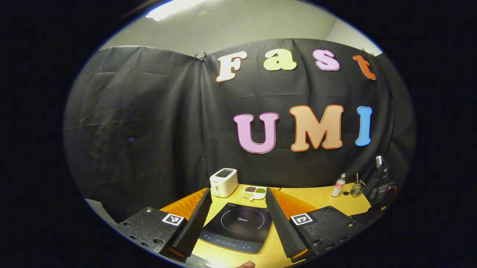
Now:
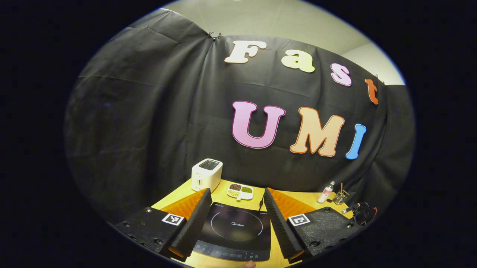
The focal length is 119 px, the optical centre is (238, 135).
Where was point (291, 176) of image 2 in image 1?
[302, 174]
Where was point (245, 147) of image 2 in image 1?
[253, 154]
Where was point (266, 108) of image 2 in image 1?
[261, 116]
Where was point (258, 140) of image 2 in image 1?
[262, 145]
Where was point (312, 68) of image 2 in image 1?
[294, 64]
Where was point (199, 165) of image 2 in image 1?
[216, 174]
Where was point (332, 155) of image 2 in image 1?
[339, 145]
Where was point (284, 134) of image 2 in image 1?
[283, 136]
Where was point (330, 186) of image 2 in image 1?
[341, 178]
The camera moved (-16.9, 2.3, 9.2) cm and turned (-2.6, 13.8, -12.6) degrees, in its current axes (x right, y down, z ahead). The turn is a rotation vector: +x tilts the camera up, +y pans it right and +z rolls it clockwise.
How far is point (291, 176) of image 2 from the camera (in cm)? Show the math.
Match in image 1: (302, 174)
Lens distortion: too large to triangulate
Estimated depth ≈ 69.9 cm
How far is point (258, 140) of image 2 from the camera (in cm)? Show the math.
Match in image 1: (262, 145)
Lens distortion: small
With the camera's turn undone = (262, 145) rotated by (2.6, -13.8, 12.6) degrees = (231, 141)
Disparity in x = 231 − 258 = -27 px
Pixels from centre = 231 − 238 = -7 px
Depth = (focal length × move right − pixels from centre × move ahead) ÷ disparity = (119 × (-16.9) − (-7) × 9.2) ÷ (-27) = (-2011.1 − (-64.4)) ÷ (-27) = -1946.7 ÷ (-27) = 72.1 cm
